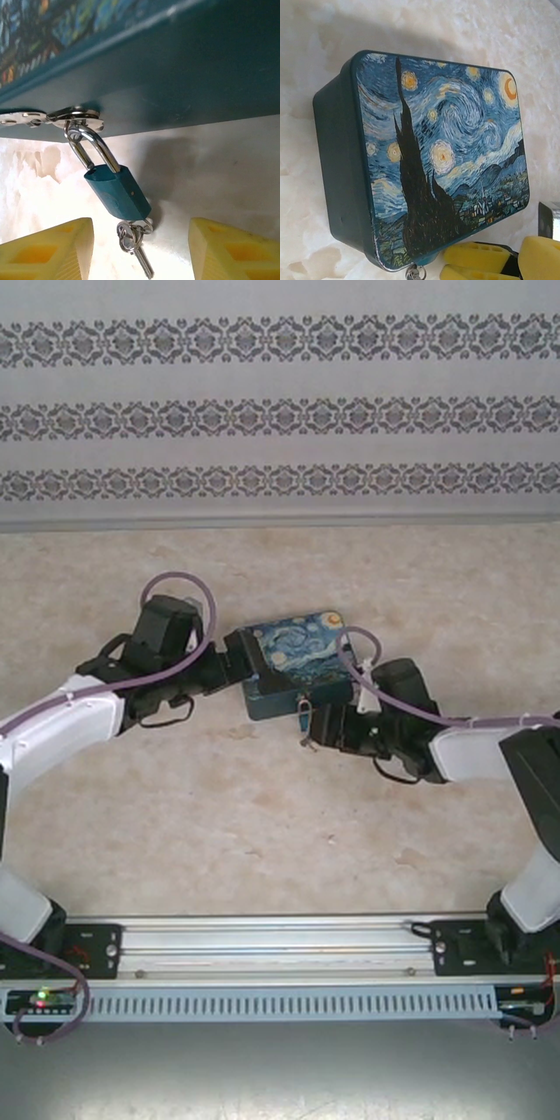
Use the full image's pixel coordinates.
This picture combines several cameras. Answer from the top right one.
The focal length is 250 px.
To fit around the box at 447,147, the fingers should spread 5.1 in.
The camera's distance to the box at 447,147 comes out to 6.9 in.
In real life, the box at 447,147 is about 7.2 in long.
